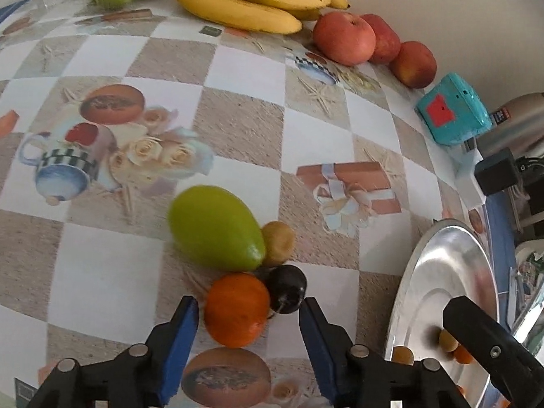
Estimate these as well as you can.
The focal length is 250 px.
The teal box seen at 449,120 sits 221 mm from the camera.
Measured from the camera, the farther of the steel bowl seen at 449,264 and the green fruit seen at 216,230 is the steel bowl.
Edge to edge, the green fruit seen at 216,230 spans 48 mm.
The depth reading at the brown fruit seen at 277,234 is 136 mm.
